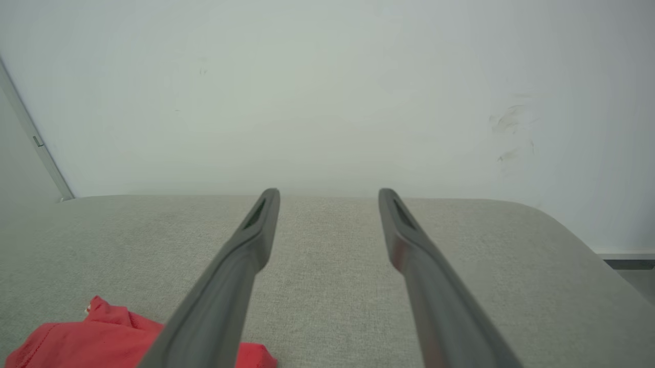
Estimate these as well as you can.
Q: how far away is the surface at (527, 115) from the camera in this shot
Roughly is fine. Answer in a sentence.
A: Measured from the camera, the surface at (527, 115) is 0.56 metres away.
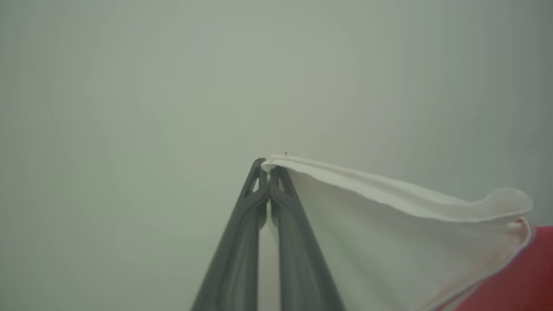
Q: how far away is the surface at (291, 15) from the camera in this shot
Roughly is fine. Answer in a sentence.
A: Measured from the camera, the surface at (291, 15) is 0.37 metres away.
